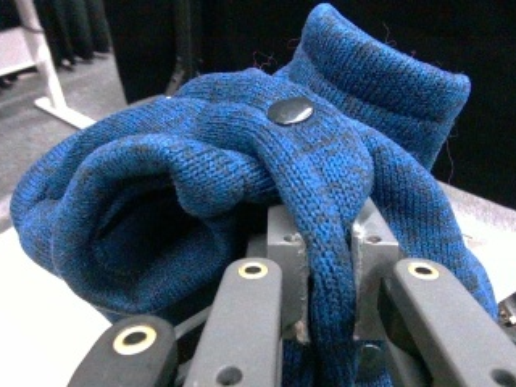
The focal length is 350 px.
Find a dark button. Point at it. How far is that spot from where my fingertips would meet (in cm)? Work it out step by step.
Where the fingertips would meet: pixel (315, 216), depth ≈ 11.4 cm
Dark button: pixel (291, 112), depth ≈ 9.5 cm
Ahead = object depth - fingertip depth = 9.5 - 11.4 = -1.9 cm
Right of the fingertips ≈ -0.8 cm
Down from the fingertips ≈ -3.0 cm
Total distance = √(ahead² + right² + down²) = √((-1.9)² + (-0.8)² + (-3.0)²) = 3.6 cm
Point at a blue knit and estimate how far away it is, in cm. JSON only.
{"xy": [266, 176], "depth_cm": 9.2}
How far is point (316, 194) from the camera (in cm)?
8.4
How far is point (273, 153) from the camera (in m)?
0.09
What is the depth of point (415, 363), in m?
0.07
